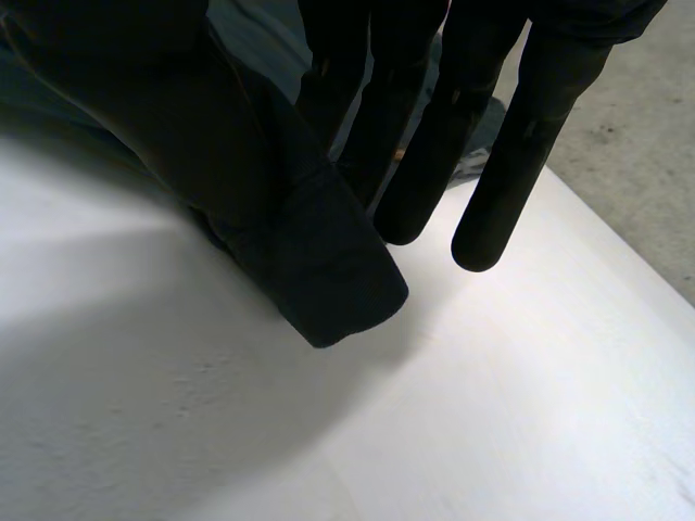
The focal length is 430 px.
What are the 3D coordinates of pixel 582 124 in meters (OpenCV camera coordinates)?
(0.304, -0.169, 0.540)

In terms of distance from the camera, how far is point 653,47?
0.48 m

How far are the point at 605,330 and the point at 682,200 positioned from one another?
9.35 inches

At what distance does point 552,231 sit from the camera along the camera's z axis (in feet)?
1.46

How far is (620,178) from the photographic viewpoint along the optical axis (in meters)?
0.53

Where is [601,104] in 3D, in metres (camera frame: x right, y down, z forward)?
(0.318, -0.188, 0.523)

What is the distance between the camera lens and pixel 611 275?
44.6cm

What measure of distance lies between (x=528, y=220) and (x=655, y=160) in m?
0.21

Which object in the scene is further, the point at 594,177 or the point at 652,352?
the point at 594,177

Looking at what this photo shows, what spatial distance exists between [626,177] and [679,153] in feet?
0.18

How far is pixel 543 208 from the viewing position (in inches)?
18.40

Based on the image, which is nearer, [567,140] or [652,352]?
[652,352]

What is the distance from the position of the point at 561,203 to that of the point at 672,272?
0.17m

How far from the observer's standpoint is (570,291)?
39.1cm

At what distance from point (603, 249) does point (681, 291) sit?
13.7 cm

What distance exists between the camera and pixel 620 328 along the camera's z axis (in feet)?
1.28

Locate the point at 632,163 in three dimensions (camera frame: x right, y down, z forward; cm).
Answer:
(35.1, -11.4, 51.5)

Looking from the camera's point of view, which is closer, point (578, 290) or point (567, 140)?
point (578, 290)

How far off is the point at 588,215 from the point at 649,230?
0.273ft

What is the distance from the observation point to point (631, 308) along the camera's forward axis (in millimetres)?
422

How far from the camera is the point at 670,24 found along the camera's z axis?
0.47 m
